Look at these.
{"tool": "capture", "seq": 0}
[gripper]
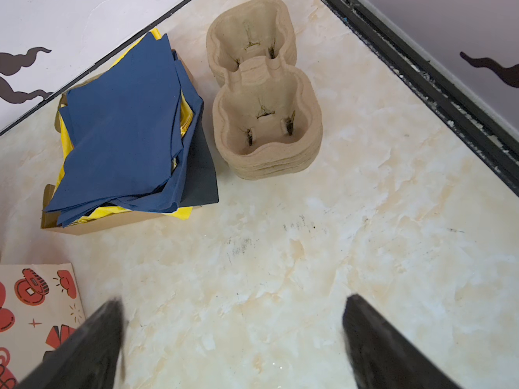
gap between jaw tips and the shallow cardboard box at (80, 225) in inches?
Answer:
12.2 inches
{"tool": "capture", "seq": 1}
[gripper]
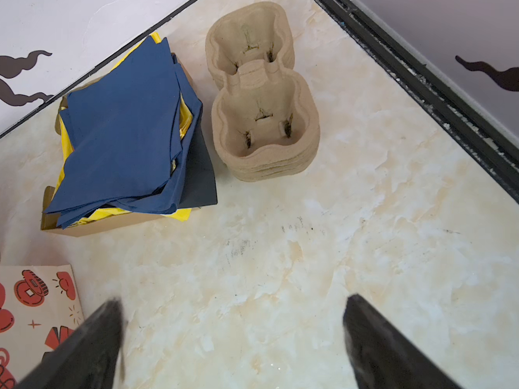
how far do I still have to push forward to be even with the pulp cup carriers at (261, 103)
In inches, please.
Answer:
9.4 inches
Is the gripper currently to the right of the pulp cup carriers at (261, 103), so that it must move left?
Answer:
no
